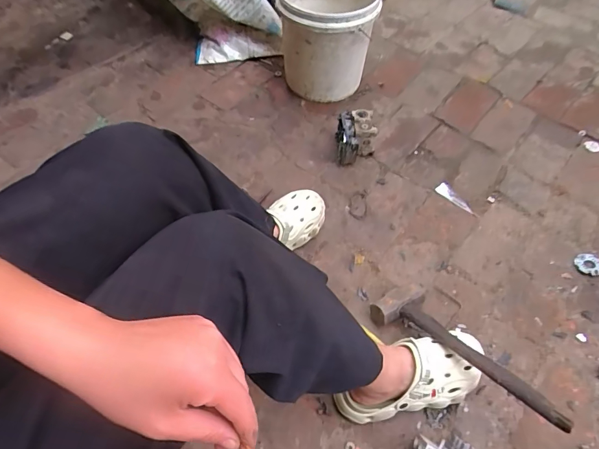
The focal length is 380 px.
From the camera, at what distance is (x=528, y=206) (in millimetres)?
882

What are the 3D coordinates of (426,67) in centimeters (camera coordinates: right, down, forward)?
(37.0, -45.9, 112.2)

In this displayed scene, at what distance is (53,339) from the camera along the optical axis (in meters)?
0.243

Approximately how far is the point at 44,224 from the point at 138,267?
0.088 meters

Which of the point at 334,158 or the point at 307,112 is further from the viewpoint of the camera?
the point at 307,112

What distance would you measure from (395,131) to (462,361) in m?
0.603

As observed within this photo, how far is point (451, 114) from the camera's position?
3.376ft

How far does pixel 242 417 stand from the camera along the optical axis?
0.258m

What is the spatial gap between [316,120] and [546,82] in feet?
2.163

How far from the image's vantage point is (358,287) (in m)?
0.802

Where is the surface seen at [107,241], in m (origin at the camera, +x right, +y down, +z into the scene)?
(-0.169, 0.015, 0.339)

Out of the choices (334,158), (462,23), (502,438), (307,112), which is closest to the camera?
(502,438)

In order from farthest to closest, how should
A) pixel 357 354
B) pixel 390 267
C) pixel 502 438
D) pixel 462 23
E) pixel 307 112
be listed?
pixel 462 23 > pixel 307 112 > pixel 390 267 > pixel 502 438 > pixel 357 354

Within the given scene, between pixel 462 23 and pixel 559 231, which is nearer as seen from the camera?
pixel 559 231

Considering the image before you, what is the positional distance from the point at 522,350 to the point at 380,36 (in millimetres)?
1009

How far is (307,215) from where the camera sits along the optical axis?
808 mm

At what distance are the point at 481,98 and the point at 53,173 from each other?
3.535 feet

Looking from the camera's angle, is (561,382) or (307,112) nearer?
(561,382)

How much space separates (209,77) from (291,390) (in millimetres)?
1046

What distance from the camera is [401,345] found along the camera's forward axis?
0.637 metres

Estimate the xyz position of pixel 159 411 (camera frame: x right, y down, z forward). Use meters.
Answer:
(-0.087, 0.116, 0.238)

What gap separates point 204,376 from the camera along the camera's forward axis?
0.239m

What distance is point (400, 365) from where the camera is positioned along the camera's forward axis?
0.601 m
